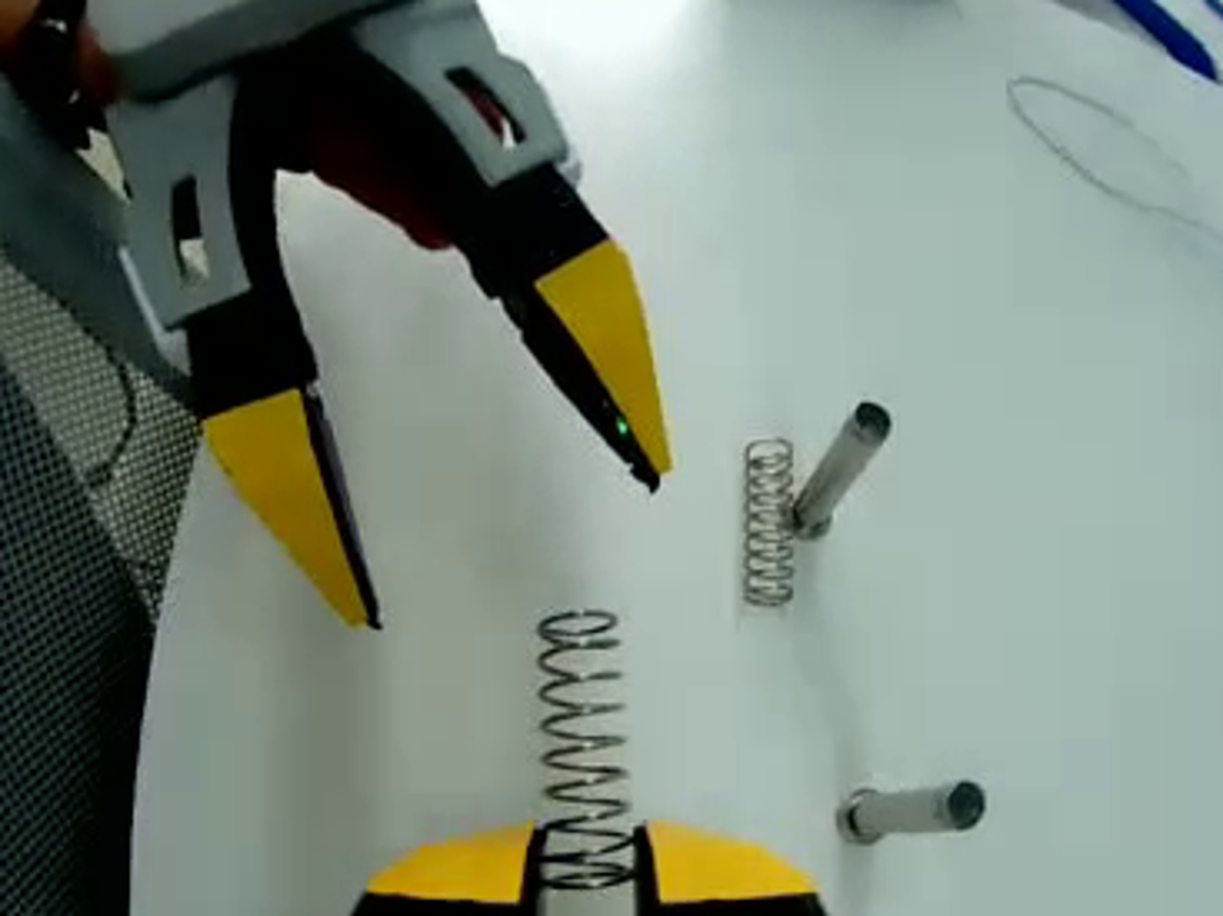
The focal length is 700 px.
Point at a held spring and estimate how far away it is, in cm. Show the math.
Pixel: (581, 724)
Edges: (537, 753), (624, 748)
Span in pixels = sqrt((624 - 537)^2 + (753 - 748)^2) = 87 px
True span ≈ 2.4 cm
Distance = focal length * true span / span in pixels = 700 * 2.4 / 87 = 19.3 cm
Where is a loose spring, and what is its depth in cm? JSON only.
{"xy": [771, 517], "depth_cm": 21.8}
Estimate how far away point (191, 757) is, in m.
0.176
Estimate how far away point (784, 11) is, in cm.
40.1
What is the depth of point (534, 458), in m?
0.226
